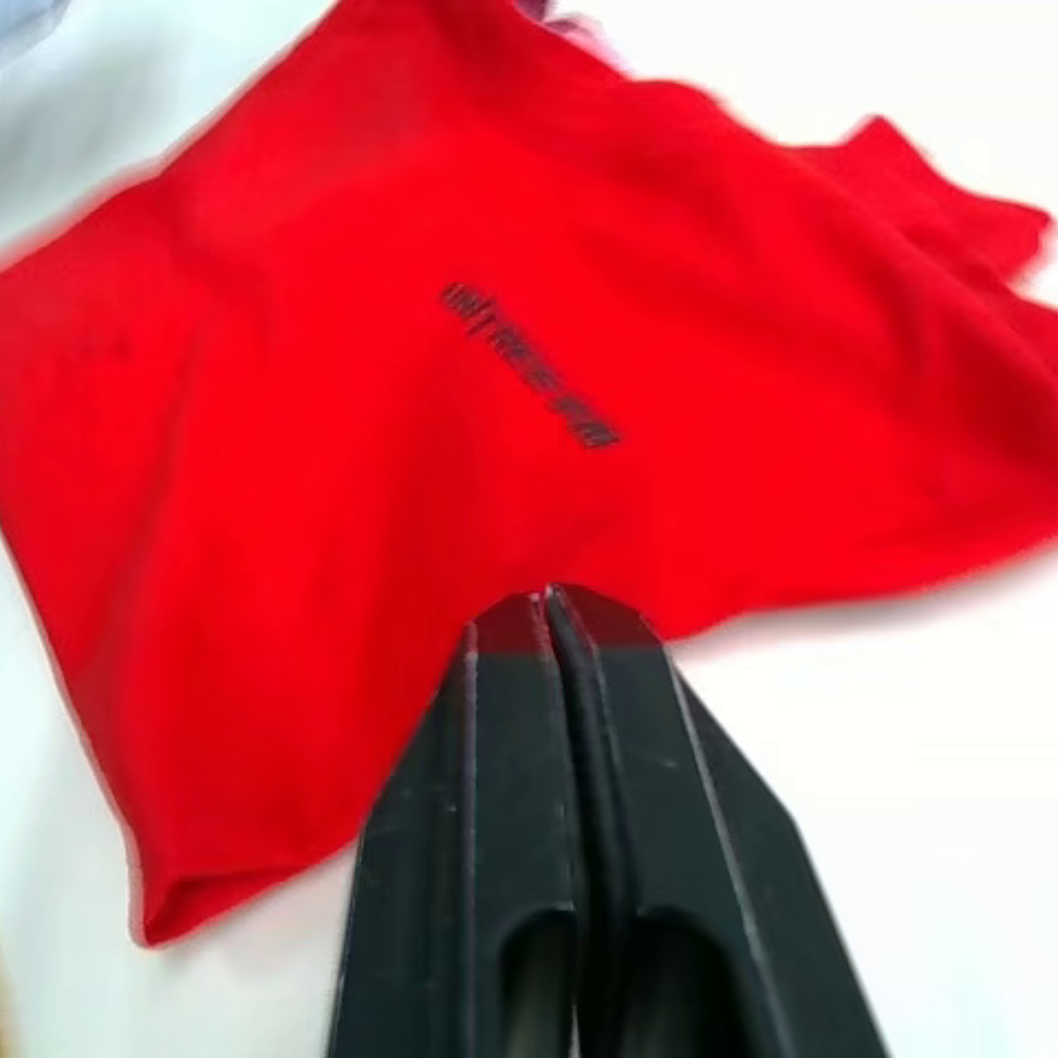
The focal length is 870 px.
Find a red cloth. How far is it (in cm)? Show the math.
Position in the image: (474, 320)
Edges: (24, 575), (925, 165)
Apparent span = sqrt((925 - 24)^2 + (575 - 165)^2) = 990 px
True span: about 22.0 cm
Depth = focal length * true span / apparent span = 870 * 22.0 / 990 = 19.3 cm
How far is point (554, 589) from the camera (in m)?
0.089
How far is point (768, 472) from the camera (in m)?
0.149
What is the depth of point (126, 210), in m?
0.265
